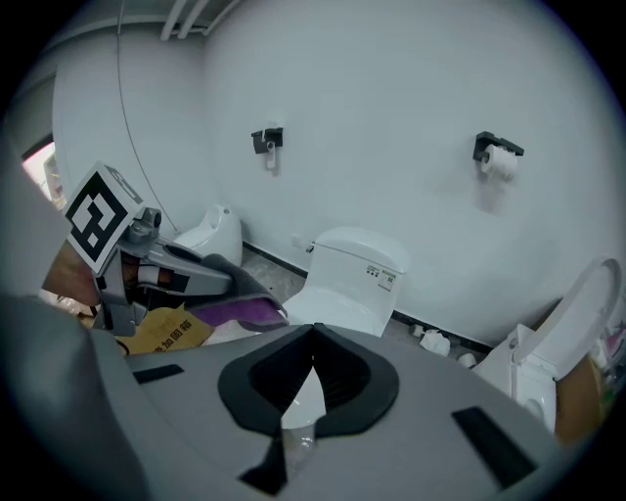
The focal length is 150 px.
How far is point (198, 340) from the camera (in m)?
0.691
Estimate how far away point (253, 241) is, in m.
1.485
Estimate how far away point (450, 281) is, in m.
0.583
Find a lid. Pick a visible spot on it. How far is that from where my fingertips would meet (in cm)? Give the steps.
Where the fingertips would meet: pixel (304, 321), depth ≈ 10.7 cm
Lid: pixel (366, 244), depth ≈ 48.6 cm
Ahead = object depth − fingertip depth = 48.6 − 10.7 = 37.9 cm
Right of the fingertips ≈ 18.5 cm
Down from the fingertips ≈ -8.1 cm
Straight-line distance = √(ahead² + right² + down²) = √(37.9² + 18.5² + (-8.1)²) = 42.9 cm
